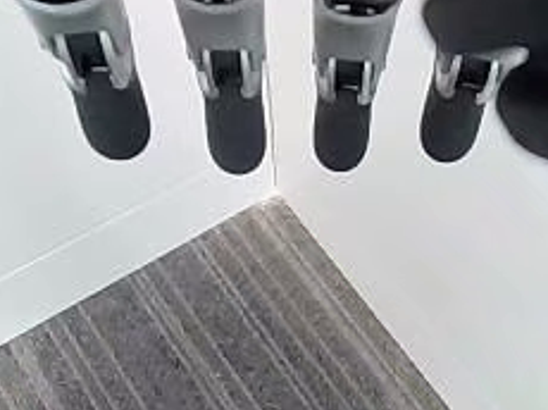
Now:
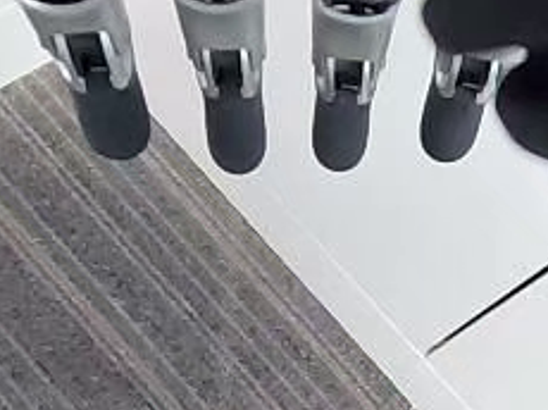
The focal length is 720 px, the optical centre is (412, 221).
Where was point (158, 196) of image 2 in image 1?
[330, 336]
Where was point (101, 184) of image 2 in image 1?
[279, 323]
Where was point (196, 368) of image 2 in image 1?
out of view
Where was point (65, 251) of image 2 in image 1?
[242, 387]
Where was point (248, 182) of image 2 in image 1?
[417, 326]
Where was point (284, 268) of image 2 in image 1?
out of view
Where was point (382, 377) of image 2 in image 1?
out of view
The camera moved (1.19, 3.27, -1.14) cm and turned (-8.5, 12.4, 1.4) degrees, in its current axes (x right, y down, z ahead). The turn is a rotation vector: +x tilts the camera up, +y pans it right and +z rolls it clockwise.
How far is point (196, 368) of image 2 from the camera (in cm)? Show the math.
Same point in image 1: out of view, so can't triangulate
Estimated depth ≈ 61.2 cm
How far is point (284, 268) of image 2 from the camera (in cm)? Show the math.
Same point in image 1: out of view, so can't triangulate
Estimated depth ≈ 66.8 cm
